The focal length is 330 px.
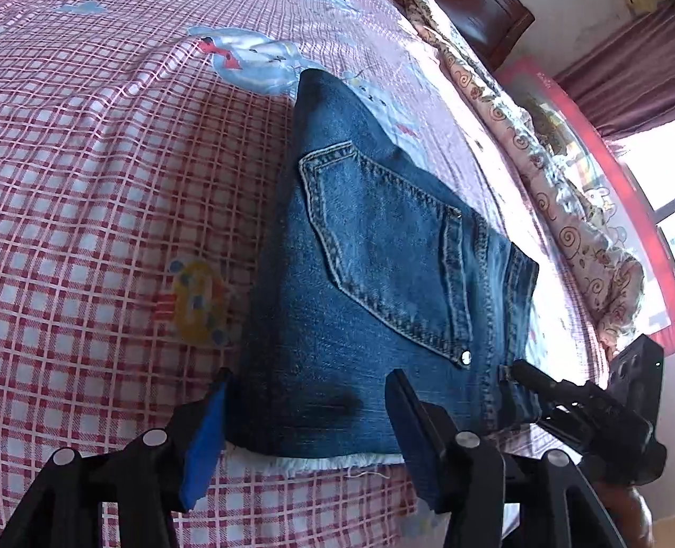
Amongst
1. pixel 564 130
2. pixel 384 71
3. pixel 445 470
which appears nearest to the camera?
pixel 445 470

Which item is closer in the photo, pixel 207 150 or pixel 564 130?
pixel 207 150

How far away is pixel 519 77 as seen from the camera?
145.8cm

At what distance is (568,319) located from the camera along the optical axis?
47.6 cm

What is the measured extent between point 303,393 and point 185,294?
0.066 metres

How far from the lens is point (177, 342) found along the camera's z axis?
119 mm

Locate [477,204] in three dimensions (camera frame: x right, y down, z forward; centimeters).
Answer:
(18.5, -9.3, 39.7)

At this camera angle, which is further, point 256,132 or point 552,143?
point 552,143

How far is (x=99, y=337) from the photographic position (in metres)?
0.099

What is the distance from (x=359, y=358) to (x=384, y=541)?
111 millimetres

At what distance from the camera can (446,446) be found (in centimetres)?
7.2

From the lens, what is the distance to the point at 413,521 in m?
0.147

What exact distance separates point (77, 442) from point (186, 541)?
5.7 cm

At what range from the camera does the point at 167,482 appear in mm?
55

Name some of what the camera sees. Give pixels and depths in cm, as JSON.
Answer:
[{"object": "jeans", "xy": [377, 280], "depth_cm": 15.2}, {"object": "rolled quilt", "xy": [569, 195], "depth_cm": 64.1}]

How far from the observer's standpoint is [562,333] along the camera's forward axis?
1.410 feet

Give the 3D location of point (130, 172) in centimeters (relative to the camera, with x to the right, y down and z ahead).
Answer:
(-10.2, -5.3, 13.5)

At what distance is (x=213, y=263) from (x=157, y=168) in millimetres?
62
